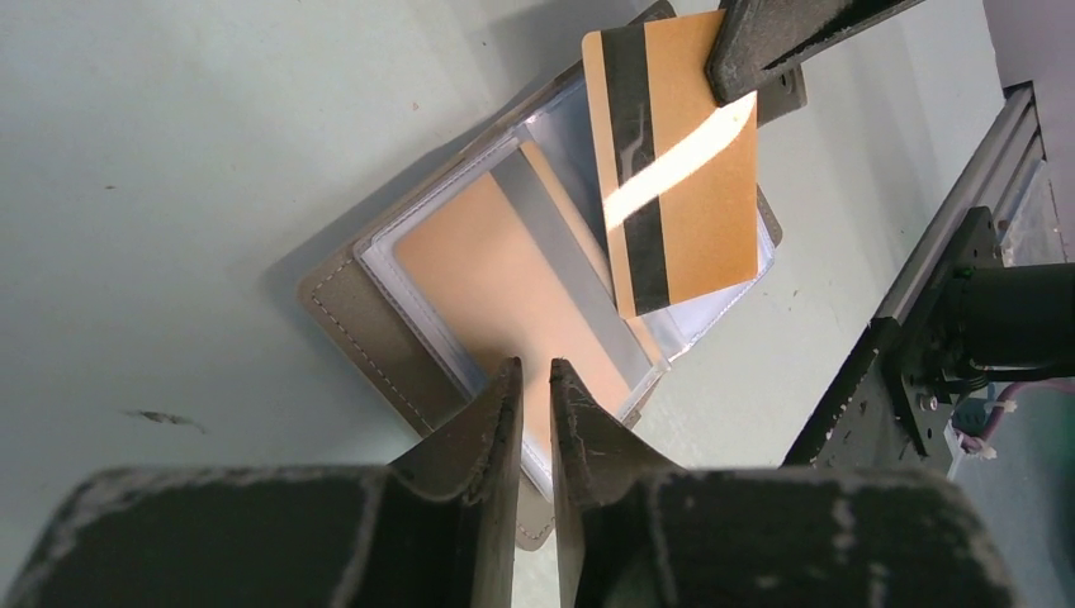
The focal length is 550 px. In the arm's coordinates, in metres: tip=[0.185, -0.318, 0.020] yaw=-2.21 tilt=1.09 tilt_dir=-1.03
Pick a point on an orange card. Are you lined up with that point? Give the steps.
Orange card: at (495, 271)
Spot straight below the gripper: (504, 369)
Gap right in the image ~ -0.010 m
Gap up in the image ~ 0.027 m
Image right, in the arm's axes = (cos(yaw), sin(yaw)) = (cos(-2.21), sin(-2.21)) = (-0.597, -0.803)
Image up, in the arm's axes = (-sin(yaw), cos(yaw)) = (0.803, -0.597)
Move = gap right * image right + gap up * image up = -0.010 * (-0.597, -0.803) + 0.027 * (0.803, -0.597) = (0.028, -0.008) m
Target = tip + move = (0.185, -0.318) + (0.028, -0.008) = (0.213, -0.326) m
Length of the move = sqrt(0.028**2 + (-0.008)**2) = 0.029 m
Lined up (within 0.02 m)? 0.029 >= 0.02, so no
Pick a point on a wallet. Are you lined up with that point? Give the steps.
Wallet: at (361, 317)
Spot straight below the gripper: (504, 369)
Gap right in the image ~ -0.044 m
Gap up in the image ~ 0.014 m
Image right, in the arm's axes = (cos(yaw), sin(yaw)) = (cos(-2.21), sin(-2.21)) = (-0.597, -0.803)
Image up, in the arm's axes = (-sin(yaw), cos(yaw)) = (0.803, -0.597)
Move = gap right * image right + gap up * image up = -0.044 * (-0.597, -0.803) + 0.014 * (0.803, -0.597) = (0.038, 0.027) m
Target = tip + move = (0.185, -0.318) + (0.038, 0.027) = (0.223, -0.291) m
Length of the move = sqrt(0.038**2 + 0.027**2) = 0.047 m
Lined up (within 0.02 m)? 0.047 >= 0.02, so no
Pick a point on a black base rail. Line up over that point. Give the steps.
Black base rail: at (932, 329)
Spot straight below the gripper: (504, 369)
Gap right in the image ~ 0.291 m
Gap up in the image ~ 0.016 m
Image right, in the arm's axes = (cos(yaw), sin(yaw)) = (cos(-2.21), sin(-2.21)) = (-0.597, -0.803)
Image up, in the arm's axes = (-sin(yaw), cos(yaw)) = (0.803, -0.597)
Move = gap right * image right + gap up * image up = 0.291 * (-0.597, -0.803) + 0.016 * (0.803, -0.597) = (-0.161, -0.243) m
Target = tip + move = (0.185, -0.318) + (-0.161, -0.243) = (0.024, -0.561) m
Length of the move = sqrt((-0.161)**2 + (-0.243)**2) = 0.291 m
Lined up to begin with (within 0.02 m)? 0.291 >= 0.02, so no
